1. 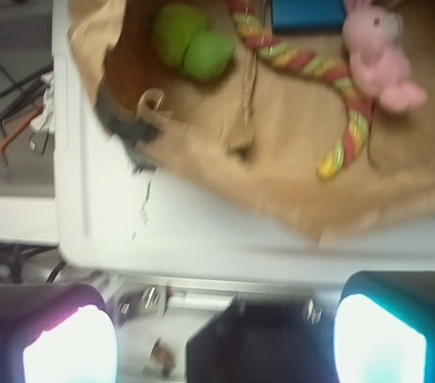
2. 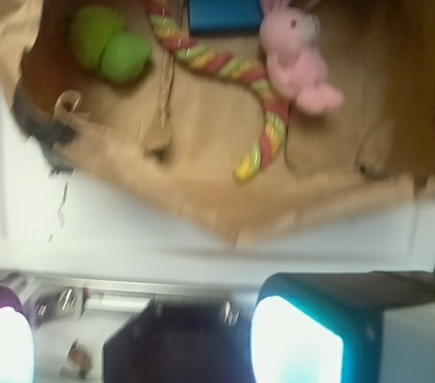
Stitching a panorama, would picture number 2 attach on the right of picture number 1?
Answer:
yes
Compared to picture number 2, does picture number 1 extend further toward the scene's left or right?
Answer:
left
